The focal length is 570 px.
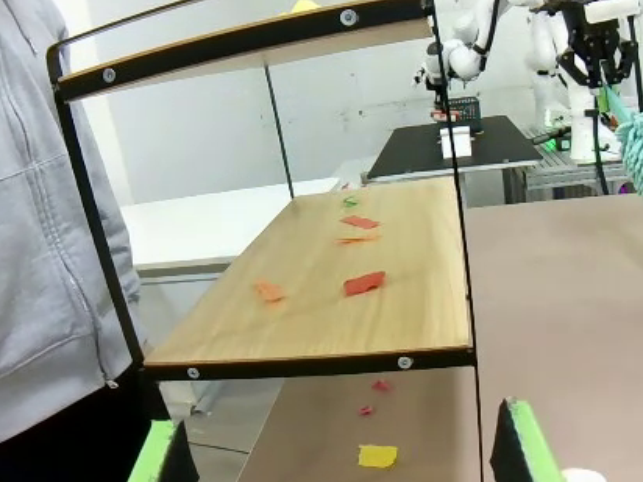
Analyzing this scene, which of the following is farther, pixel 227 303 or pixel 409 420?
pixel 409 420

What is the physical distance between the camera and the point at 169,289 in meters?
1.19

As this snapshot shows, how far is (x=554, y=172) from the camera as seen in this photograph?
183.5 centimetres

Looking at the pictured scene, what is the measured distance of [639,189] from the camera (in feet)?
2.13

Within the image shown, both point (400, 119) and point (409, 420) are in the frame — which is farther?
point (400, 119)

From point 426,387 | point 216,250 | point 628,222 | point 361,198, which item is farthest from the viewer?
point 216,250

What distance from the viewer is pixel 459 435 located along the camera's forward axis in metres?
0.46

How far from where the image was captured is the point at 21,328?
0.53 meters

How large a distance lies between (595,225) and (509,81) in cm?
242.4

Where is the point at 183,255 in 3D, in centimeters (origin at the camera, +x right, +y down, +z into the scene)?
(-27.8, 2.8, 111.8)

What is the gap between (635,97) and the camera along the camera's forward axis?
96.14 inches

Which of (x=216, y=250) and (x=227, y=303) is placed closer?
(x=227, y=303)

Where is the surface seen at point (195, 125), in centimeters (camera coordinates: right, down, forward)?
(-53.8, -50.0, 236.1)

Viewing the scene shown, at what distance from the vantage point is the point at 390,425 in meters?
0.49

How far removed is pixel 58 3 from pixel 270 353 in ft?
6.29

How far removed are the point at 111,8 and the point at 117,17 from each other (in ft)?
0.17

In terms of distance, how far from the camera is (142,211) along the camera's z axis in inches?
62.06

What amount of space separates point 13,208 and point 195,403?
1.63 meters

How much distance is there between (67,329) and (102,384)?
8.9cm

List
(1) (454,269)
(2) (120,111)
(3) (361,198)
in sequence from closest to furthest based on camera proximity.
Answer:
(1) (454,269) → (3) (361,198) → (2) (120,111)

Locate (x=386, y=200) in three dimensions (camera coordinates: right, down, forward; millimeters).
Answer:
(69, -43, 598)

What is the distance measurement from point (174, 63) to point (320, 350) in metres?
0.17

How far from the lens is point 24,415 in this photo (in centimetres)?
52.8
